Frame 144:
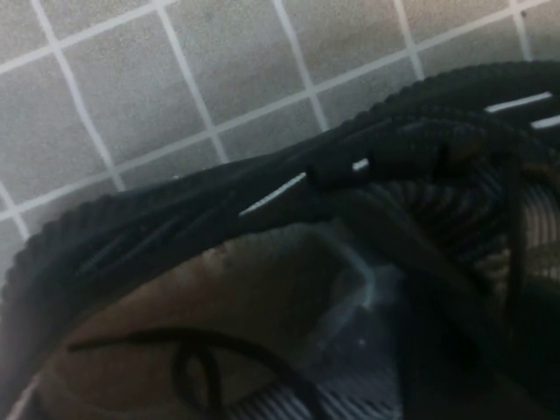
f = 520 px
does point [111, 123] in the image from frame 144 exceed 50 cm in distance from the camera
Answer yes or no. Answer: no
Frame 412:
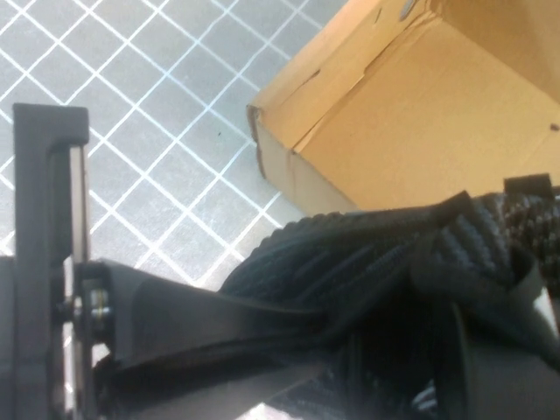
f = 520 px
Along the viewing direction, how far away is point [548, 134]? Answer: roughly 40.6 cm
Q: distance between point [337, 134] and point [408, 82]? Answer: roughly 7.0 cm
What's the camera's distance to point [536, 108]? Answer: roughly 41.0 cm
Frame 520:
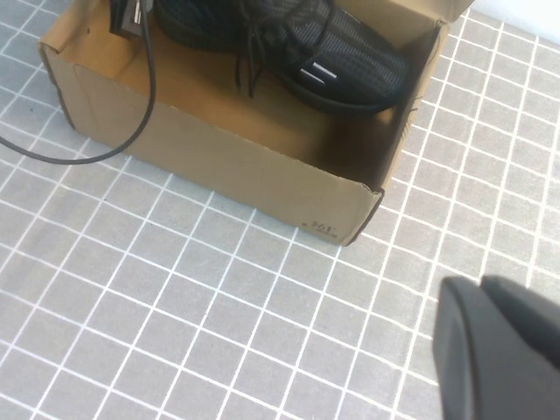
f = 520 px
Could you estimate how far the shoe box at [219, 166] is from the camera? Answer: roughly 49.3 cm
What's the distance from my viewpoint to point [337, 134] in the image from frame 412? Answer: roughly 42.4 cm
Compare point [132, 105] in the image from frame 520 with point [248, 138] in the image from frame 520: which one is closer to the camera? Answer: point [132, 105] in the image from frame 520
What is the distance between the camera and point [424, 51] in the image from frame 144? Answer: roughly 19.2 cm
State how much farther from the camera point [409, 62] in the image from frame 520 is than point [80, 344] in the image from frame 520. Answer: roughly 7.4 cm
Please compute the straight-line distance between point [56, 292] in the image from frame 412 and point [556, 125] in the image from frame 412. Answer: roughly 39.3 cm
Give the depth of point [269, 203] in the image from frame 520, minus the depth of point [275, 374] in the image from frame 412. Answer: 36.1 cm
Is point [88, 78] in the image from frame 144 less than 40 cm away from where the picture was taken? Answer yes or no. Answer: yes
